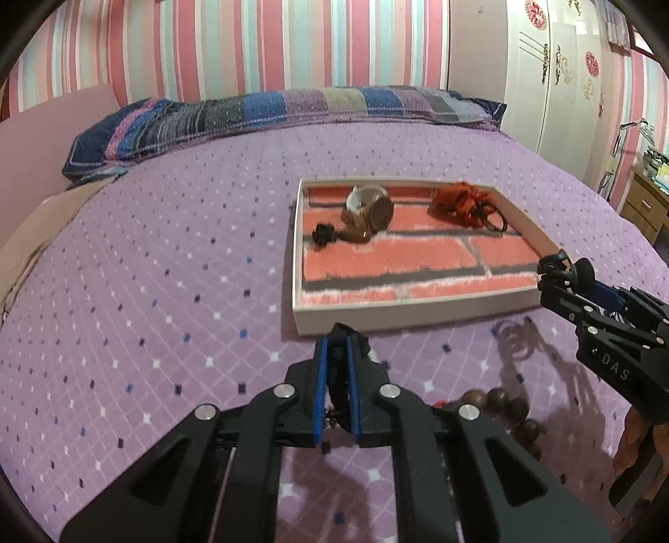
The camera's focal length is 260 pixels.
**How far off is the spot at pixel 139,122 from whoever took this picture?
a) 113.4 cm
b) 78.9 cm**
b)

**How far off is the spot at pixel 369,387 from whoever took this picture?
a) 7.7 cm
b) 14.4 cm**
a)

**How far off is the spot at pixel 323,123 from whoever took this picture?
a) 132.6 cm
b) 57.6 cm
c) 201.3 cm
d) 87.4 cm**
d)

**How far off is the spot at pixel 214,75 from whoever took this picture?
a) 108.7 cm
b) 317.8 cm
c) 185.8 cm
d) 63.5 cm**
a)

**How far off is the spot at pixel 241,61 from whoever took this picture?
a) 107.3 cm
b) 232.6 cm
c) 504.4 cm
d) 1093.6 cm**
a)

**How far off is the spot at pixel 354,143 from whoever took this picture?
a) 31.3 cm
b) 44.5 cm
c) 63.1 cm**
c)

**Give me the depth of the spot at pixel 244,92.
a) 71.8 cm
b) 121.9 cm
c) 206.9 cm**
b)

